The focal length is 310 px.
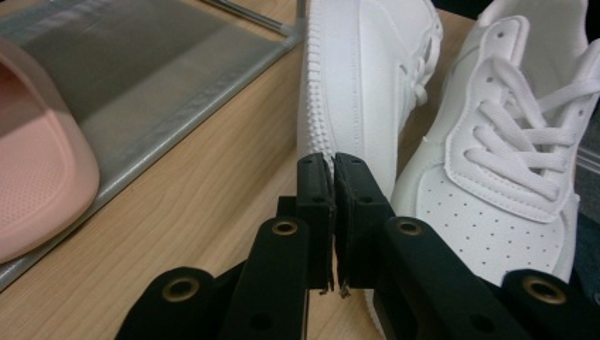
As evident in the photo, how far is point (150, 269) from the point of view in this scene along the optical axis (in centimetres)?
18.7

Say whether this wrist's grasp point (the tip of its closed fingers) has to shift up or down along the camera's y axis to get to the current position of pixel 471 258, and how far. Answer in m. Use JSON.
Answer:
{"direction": "down", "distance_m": 0.035}

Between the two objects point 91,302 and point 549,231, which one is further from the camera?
point 91,302

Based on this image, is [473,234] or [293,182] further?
[293,182]

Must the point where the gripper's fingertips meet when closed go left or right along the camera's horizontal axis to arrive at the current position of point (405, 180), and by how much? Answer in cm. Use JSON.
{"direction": "right", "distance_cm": 5.1}

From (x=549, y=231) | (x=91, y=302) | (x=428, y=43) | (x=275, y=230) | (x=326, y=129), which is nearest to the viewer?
(x=275, y=230)

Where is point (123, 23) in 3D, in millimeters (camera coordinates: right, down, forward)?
(-191, -159, 331)

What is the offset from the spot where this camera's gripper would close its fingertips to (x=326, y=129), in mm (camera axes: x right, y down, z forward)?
(1, -23, 16)

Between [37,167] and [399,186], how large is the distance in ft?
0.71

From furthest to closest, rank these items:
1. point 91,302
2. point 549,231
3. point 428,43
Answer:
point 428,43, point 91,302, point 549,231

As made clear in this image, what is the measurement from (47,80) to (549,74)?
394 millimetres

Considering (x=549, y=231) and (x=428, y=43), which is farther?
(x=428, y=43)

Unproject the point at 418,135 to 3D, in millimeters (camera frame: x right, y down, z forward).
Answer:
(101, -29, 259)

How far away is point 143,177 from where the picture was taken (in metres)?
0.23

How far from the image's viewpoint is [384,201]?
0.265 ft

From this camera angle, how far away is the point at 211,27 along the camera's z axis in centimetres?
33.2

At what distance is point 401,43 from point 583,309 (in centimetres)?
16.8

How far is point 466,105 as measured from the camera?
0.17 m

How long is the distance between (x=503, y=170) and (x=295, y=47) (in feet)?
0.79

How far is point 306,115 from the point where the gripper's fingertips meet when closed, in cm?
3.8

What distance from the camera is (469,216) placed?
15.0 cm

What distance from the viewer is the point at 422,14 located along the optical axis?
8.54 inches

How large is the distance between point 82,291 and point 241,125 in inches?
6.15

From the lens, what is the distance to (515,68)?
163 mm

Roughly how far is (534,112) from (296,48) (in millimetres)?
226

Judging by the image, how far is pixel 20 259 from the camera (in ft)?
0.59

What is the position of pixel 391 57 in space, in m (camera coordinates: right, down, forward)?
(0.052, -0.063, 0.171)
